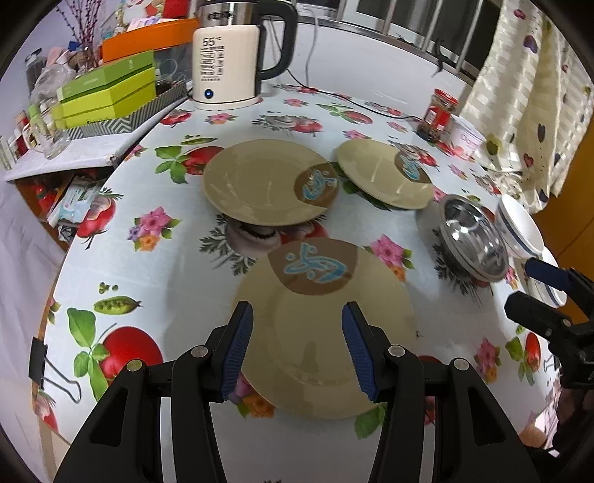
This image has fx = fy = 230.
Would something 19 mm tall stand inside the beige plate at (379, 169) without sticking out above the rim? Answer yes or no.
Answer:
no
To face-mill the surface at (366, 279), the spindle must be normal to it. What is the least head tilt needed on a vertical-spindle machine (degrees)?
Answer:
17
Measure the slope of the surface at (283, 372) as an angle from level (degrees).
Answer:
20
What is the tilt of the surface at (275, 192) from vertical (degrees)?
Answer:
88
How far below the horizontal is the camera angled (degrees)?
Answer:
53
